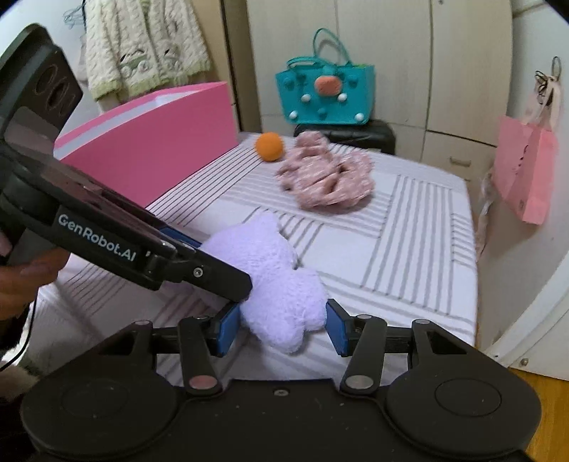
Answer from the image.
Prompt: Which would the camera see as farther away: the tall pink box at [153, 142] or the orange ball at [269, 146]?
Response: The orange ball

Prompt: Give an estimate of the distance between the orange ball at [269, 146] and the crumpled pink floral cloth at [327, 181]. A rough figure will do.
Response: About 135 mm

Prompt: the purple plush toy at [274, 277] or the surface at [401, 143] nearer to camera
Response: The purple plush toy at [274, 277]

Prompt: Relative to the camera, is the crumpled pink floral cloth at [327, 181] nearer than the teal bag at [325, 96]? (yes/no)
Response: Yes

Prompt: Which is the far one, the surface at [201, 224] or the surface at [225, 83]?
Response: The surface at [225, 83]

